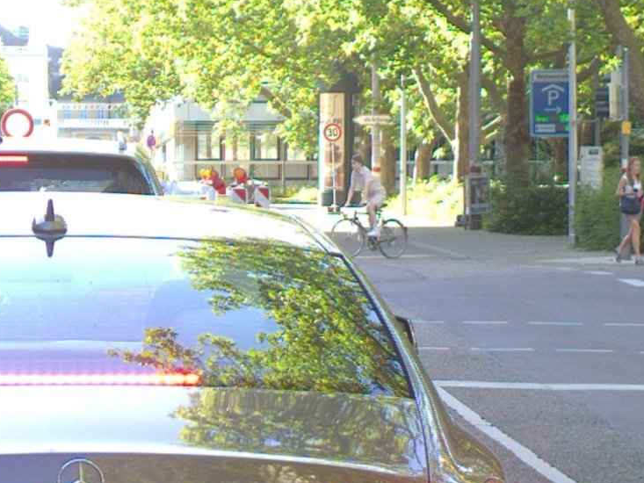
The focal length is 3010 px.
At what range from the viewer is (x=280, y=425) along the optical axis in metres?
5.28

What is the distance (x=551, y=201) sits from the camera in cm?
6801

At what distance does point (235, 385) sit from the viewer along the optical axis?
5.54m

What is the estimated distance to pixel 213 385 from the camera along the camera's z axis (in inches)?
218
